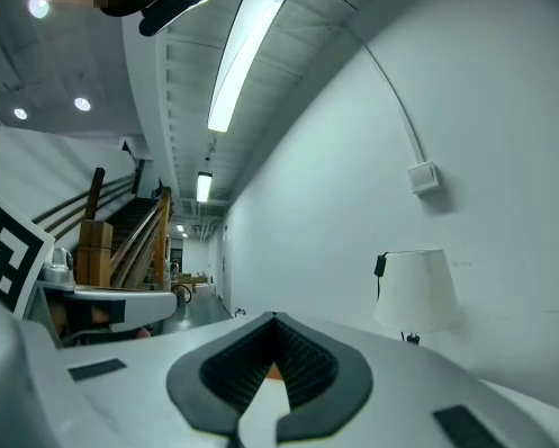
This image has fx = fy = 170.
Q: Any idea how far the spot at (251, 304) is from the spot at (271, 329), in feet? Round it.
A: 6
Q: How far is the spot at (206, 122) from where the picture was taken, in feet? Round it.
A: 5
Q: Straight-line distance, the spot at (206, 122) to the spot at (185, 213), in feet? Round it.
A: 8
Q: Please estimate how far the spot at (384, 185) lies from the spot at (197, 286). Report lengths in feet. Round it.
A: 14
